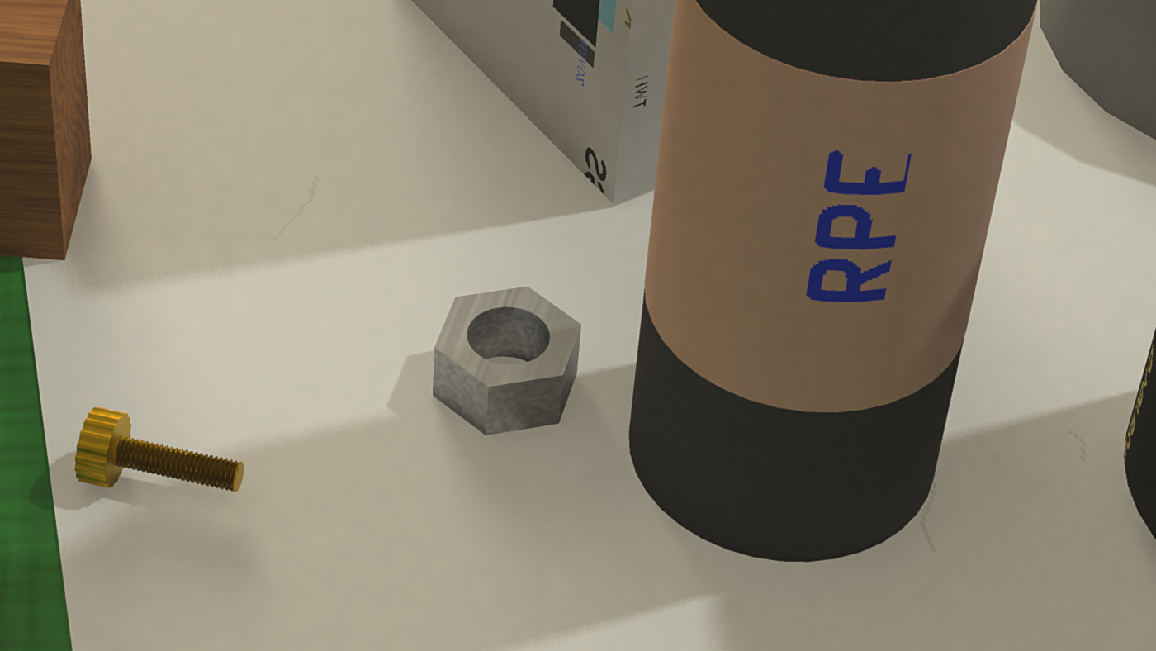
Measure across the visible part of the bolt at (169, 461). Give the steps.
Physical span: about 3.1 cm
Endpoints: (78, 441), (242, 478)
Span in pixels = sqrt((242 - 78)^2 + (478 - 441)^2) = 168 px
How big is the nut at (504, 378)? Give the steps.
Physical span: about 3.0 cm
Endpoints: (502, 432), (510, 289)
Span in pixels = sqrt((510 - 502)^2 + (432 - 289)^2) = 143 px
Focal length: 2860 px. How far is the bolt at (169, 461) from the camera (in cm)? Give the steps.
Distance = focal length * physical span / span in pixels = 2860 * 3.1 / 168 = 52.8 cm
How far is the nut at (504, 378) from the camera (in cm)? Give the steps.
Distance = focal length * physical span / span in pixels = 2860 * 3.0 / 143 = 60.0 cm
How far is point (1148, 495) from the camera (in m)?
0.54
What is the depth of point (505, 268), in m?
0.59
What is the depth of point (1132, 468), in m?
0.54
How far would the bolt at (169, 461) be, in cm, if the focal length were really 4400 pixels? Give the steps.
Distance = focal length * physical span / span in pixels = 4400 * 3.1 / 168 = 81.2 cm
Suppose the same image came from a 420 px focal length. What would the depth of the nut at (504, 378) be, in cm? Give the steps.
Distance = focal length * physical span / span in pixels = 420 * 3.0 / 143 = 8.8 cm
